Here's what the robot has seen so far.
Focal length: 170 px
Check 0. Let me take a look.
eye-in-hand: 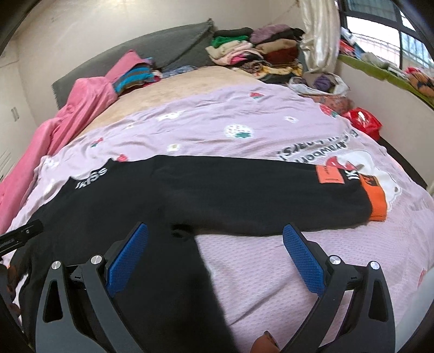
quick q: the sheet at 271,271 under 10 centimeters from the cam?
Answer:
No
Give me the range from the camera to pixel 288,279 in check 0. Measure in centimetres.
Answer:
Around 13 centimeters
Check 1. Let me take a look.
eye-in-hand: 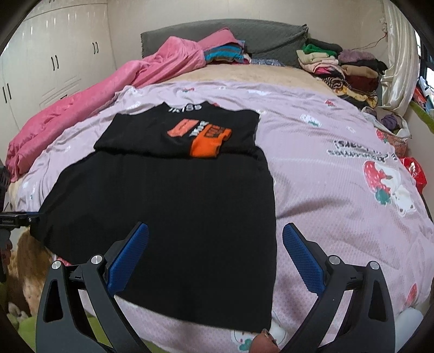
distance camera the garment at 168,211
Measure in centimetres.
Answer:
Around 20 centimeters
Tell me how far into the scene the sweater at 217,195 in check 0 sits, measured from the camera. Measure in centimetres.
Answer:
Around 22 centimeters
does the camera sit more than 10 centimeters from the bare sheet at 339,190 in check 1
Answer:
Yes
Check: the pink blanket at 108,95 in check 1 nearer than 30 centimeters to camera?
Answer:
No
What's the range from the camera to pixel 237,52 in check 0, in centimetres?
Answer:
Around 118 centimeters
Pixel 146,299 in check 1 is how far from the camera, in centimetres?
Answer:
Around 13 centimeters
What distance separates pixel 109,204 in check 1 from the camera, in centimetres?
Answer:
Around 21 centimeters
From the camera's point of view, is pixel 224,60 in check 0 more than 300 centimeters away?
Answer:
No
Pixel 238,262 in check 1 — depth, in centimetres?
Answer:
Around 15 centimeters
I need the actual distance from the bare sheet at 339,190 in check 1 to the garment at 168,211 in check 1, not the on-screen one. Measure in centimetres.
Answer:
Around 25 centimeters
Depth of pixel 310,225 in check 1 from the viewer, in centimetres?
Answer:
Around 17 centimeters
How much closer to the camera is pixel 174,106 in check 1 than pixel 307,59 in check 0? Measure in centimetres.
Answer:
70 centimeters
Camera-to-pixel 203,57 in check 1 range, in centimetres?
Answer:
Around 123 centimeters
